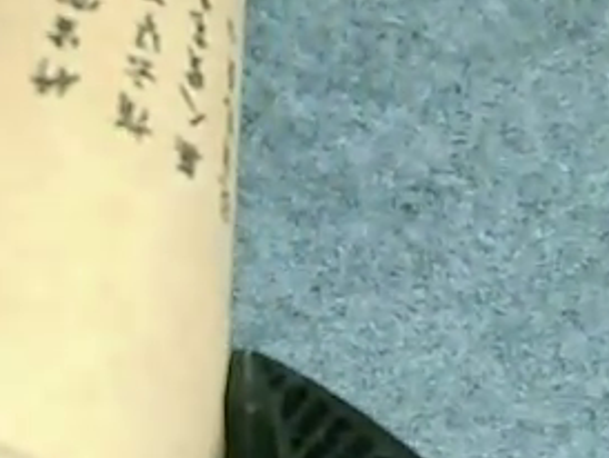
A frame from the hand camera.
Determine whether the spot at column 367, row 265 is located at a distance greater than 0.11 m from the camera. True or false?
true
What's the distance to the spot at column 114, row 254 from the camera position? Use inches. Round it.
4
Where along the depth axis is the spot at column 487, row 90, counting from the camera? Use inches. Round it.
9
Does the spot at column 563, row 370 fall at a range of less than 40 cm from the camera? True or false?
true
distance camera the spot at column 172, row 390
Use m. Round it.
0.10
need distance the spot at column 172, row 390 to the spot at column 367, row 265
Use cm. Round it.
14
